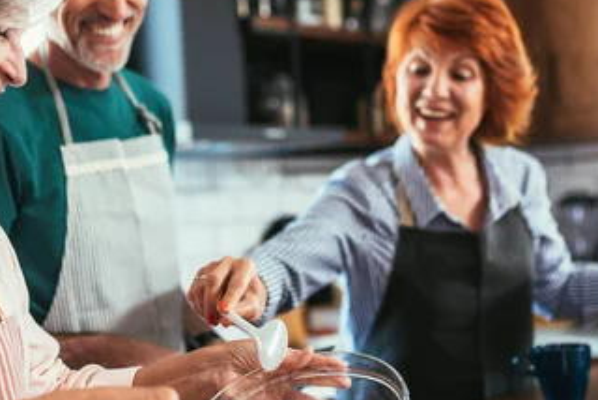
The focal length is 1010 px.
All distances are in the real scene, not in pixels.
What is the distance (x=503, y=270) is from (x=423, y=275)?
0.20 metres

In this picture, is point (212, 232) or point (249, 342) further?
point (212, 232)

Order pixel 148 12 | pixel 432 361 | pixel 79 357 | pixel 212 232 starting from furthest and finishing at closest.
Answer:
pixel 212 232 > pixel 148 12 > pixel 432 361 > pixel 79 357

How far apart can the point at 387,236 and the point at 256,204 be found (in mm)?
1956

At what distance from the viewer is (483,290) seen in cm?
234

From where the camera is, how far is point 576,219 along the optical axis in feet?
14.7

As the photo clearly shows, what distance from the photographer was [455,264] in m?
2.34

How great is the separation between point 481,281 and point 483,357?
17 centimetres

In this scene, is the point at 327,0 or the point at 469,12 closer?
the point at 469,12

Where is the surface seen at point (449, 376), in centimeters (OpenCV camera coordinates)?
(33, 39, 229)

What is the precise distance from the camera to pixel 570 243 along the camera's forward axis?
4.49 m

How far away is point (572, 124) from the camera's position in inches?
172

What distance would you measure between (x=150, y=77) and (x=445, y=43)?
1339mm

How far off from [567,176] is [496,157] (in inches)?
89.0

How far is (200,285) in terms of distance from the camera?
5.52 feet

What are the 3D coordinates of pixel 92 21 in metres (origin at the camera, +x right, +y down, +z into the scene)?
(-0.40, -0.35, 1.94)

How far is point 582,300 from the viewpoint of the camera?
8.17 ft

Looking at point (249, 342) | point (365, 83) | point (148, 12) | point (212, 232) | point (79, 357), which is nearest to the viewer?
point (249, 342)

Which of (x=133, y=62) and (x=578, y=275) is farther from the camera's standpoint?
(x=133, y=62)

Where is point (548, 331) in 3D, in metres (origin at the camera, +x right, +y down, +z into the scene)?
(0.91, 0.48, 3.82)

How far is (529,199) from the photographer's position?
8.31 ft

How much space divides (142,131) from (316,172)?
2458mm

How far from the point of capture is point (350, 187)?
2.38m
